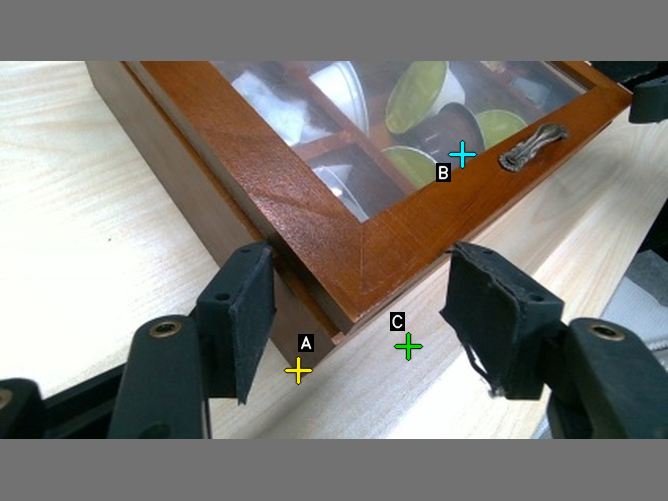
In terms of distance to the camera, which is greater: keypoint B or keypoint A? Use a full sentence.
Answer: Between keypoint B and keypoint A, the one lying at greater depth is keypoint B.
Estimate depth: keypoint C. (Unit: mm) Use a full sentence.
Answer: The distance from the camera to keypoint C is 160 millimeters.
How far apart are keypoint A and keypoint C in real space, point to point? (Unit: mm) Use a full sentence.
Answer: Measured point to point, keypoint A and keypoint C are 55 millimeters apart.
